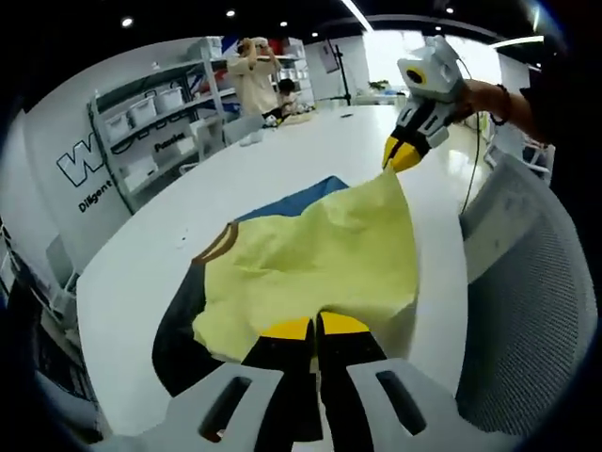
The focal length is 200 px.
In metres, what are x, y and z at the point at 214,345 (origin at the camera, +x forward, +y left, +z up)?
(0.197, 0.113, -0.148)

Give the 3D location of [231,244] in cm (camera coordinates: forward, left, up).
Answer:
(37.2, 14.5, -3.6)

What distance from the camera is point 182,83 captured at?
193.0 cm

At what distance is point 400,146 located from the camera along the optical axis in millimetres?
228

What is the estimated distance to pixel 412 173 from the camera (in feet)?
1.532

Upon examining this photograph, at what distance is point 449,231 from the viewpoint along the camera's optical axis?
0.961 feet

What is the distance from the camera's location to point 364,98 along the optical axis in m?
2.689

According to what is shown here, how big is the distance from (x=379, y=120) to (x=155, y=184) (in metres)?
2.310

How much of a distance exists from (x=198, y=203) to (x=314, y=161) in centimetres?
40.0

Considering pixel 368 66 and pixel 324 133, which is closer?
pixel 324 133

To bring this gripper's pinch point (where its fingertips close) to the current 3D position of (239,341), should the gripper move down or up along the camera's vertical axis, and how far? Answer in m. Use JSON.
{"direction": "down", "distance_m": 0.085}

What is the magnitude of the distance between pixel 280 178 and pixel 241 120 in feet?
3.428

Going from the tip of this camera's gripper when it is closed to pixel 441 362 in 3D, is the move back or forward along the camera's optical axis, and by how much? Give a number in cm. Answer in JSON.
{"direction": "forward", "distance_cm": 2.5}

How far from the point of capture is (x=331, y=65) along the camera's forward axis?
1.634m

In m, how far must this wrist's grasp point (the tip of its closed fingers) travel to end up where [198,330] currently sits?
0.195

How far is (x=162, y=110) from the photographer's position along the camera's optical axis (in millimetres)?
1443

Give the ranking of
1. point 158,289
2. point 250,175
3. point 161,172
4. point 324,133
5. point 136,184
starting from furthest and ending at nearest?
point 161,172, point 136,184, point 324,133, point 250,175, point 158,289

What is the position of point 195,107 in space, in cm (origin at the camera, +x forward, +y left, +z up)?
(224.3, 163.4, 174.5)

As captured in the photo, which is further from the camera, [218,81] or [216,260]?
[218,81]

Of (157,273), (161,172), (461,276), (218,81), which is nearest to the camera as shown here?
(461,276)

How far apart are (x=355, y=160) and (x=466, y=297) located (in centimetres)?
49.3

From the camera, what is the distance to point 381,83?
2892 mm

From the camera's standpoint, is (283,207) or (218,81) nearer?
(283,207)

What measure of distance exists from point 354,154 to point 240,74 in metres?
1.339

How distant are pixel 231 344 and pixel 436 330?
0.250 meters

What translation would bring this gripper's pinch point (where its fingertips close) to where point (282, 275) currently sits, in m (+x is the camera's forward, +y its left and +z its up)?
(0.146, 0.029, -0.018)

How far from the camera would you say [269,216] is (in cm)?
41.2
